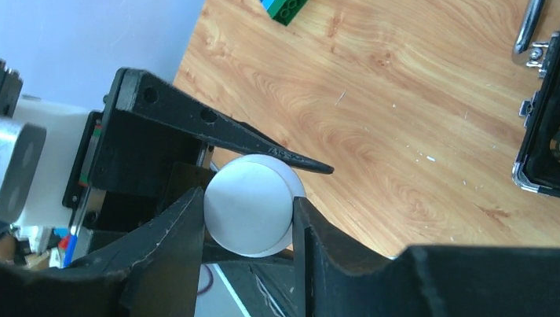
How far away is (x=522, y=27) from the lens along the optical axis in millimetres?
295

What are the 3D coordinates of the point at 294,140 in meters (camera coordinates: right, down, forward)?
(0.019, -0.025, 0.468)

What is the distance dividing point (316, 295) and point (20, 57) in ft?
2.31

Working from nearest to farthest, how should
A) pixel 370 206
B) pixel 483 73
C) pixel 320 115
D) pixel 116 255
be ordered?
pixel 116 255
pixel 483 73
pixel 370 206
pixel 320 115

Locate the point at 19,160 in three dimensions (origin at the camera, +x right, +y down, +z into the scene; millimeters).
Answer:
(-94, 1, 116)

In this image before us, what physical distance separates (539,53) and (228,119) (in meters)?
0.25

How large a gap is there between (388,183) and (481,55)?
0.496 feet

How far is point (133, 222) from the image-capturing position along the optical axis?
183 millimetres

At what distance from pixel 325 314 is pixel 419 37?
35.6 centimetres

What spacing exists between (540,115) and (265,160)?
0.758 feet

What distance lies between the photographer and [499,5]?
0.32 meters

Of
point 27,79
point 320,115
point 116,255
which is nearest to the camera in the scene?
point 116,255

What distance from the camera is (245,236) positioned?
140mm

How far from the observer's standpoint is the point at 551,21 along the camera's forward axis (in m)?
0.29

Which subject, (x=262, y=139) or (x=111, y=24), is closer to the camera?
(x=262, y=139)

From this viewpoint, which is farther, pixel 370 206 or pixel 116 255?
pixel 370 206

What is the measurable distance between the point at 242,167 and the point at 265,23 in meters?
0.44

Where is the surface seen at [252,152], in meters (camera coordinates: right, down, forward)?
(-0.015, -0.003, 0.187)

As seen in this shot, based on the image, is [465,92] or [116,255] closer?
[116,255]

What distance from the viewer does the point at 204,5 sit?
0.64 m

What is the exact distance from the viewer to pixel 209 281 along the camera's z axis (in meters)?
0.57

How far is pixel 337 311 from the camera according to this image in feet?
0.21

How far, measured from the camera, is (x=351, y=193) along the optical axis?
40.2 centimetres
